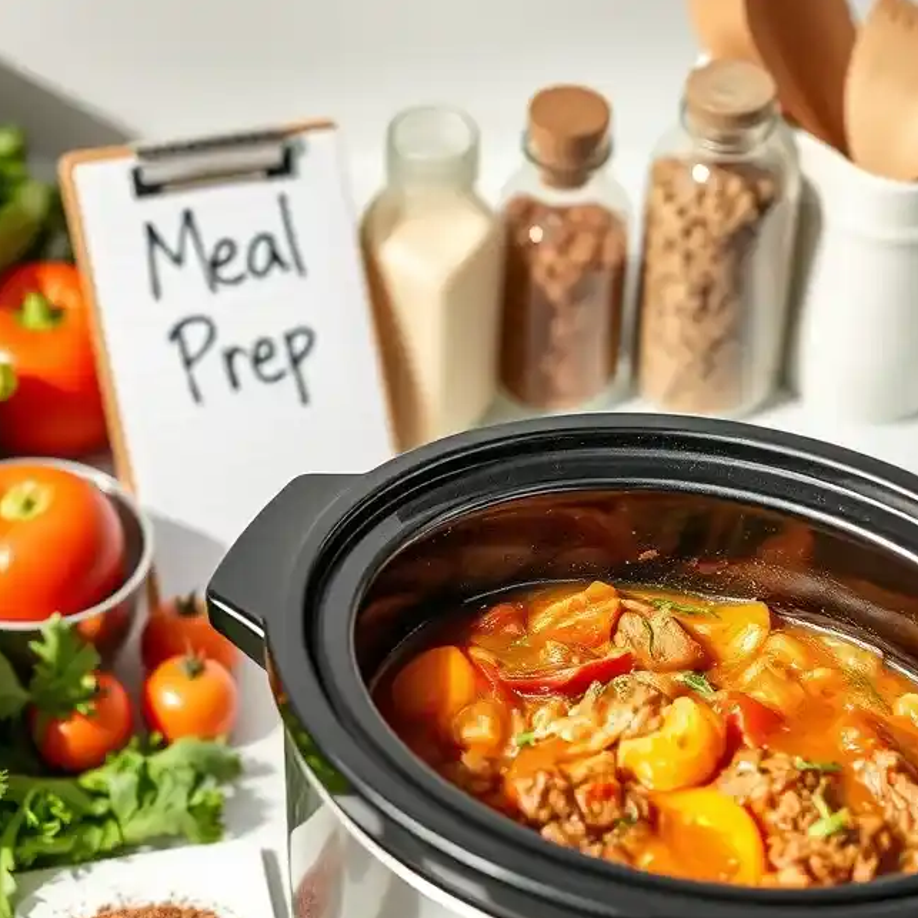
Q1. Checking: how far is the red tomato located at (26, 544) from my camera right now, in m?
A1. About 1.273 metres.

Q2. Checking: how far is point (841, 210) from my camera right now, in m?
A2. About 1.400 metres.

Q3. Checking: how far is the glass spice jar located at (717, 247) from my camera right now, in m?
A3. About 1.398 metres.

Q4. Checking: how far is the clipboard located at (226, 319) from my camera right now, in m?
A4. About 1.381 metres.

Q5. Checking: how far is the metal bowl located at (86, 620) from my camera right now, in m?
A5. About 1.283 metres.

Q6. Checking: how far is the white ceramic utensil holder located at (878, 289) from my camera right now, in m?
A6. About 1.410 metres.

